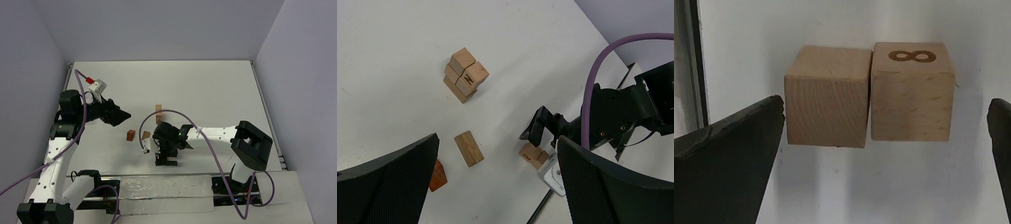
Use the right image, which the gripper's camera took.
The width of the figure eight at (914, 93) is 0.029 metres.
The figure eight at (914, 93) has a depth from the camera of 0.127 metres.
